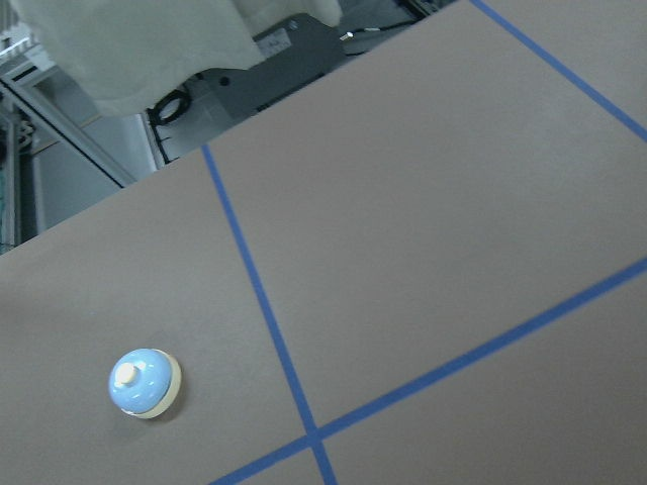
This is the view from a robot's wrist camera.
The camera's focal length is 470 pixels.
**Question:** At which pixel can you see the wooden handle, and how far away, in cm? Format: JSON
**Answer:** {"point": null, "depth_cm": null}

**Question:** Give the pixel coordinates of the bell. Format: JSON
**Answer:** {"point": [145, 383]}

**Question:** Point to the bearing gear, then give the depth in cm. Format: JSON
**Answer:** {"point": null, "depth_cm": null}

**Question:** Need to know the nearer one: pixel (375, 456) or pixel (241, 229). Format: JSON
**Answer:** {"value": "pixel (375, 456)"}

